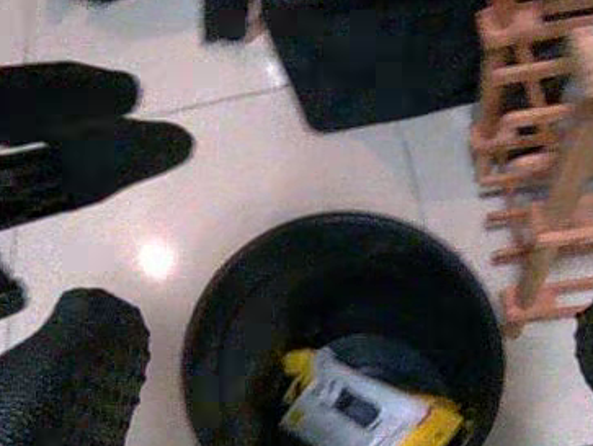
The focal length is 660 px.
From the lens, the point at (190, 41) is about 92.3 cm away.
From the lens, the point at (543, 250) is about 48.3 cm away.
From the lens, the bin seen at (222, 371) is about 54.0 cm away.
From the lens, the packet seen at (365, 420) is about 61.6 cm away.
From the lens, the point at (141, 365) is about 9.9 cm away.
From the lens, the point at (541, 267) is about 51.2 cm away.
